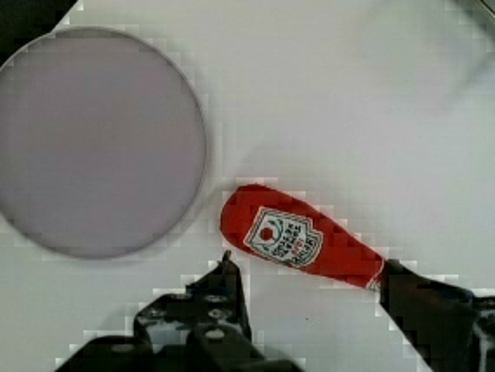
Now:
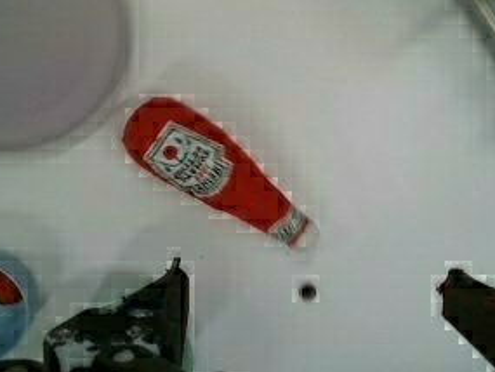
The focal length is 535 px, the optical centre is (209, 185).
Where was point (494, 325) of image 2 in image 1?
on the gripper
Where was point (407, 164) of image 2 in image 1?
[274, 57]
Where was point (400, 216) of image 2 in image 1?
[276, 103]
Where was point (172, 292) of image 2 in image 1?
on the gripper
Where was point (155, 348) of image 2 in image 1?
on the gripper
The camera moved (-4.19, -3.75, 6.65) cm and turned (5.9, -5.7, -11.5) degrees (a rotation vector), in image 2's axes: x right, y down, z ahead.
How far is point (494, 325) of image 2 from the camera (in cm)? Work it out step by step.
Same point in image 1: it moves with the camera, so can't triangulate
Estimated depth ≈ 14.2 cm
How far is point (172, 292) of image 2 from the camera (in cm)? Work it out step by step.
Same point in image 1: it moves with the camera, so can't triangulate
Estimated depth ≈ 13.5 cm
